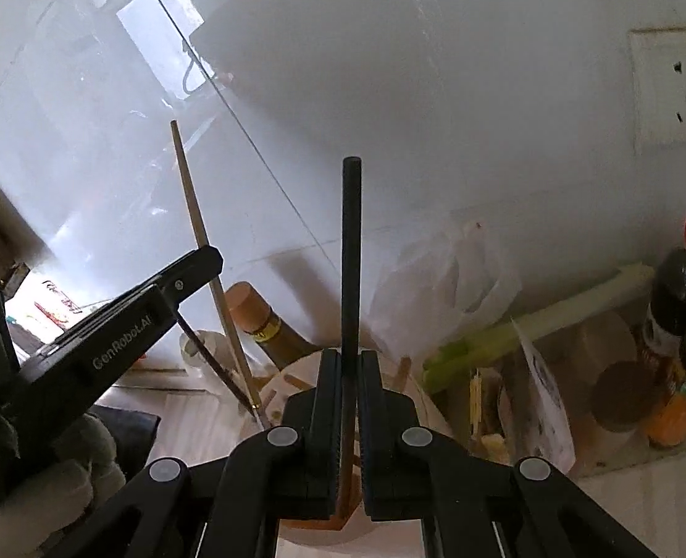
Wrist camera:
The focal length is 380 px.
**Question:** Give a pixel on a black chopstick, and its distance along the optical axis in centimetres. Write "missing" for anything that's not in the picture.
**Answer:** [351, 252], 12.8 cm

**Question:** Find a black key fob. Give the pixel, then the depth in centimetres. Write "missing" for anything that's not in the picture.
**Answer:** missing

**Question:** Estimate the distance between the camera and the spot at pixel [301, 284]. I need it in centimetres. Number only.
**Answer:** 34.3

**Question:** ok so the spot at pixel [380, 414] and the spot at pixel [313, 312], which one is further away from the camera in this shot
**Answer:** spot at pixel [313, 312]

